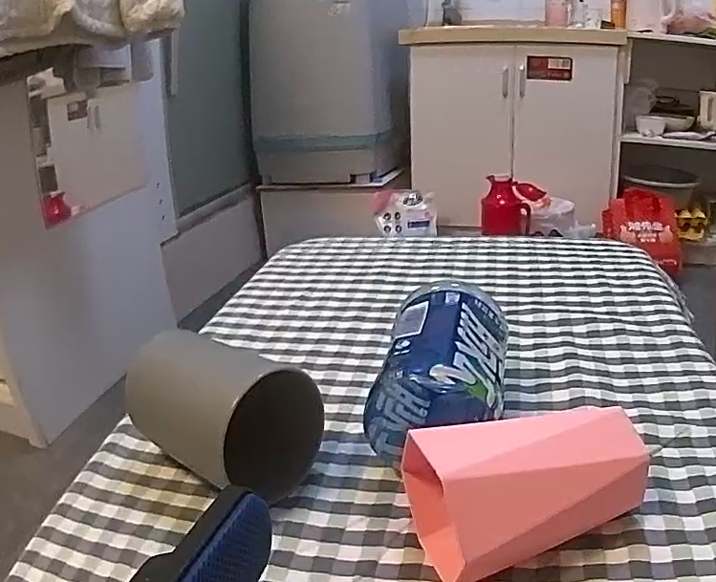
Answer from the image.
Where along the depth axis is point (213, 255), counting from the camera, in meters? Leave out the unit.
1.97
Can you tell how far point (83, 2) is from the camera, in meters? Leave out the unit.
0.94
Depth to point (122, 548), please. Use meters. Leave out the unit.
0.26
How far is point (122, 548) away from point (672, 41), in meters? Leave out the unit.
2.03
How far would I have to move to get from point (657, 498) to point (648, 74) in a straight line, in meters? Leave out the unit.
2.01
Checking: how far is point (657, 498) from my camera right now, in meters? Leave out the unit.
0.24
How far away does point (672, 41) sit from the point where this was shot, in meters? Leave out the unit.
1.64
Guess how far point (187, 85) is from the lens. Use meters. Leave out the unit.
1.76
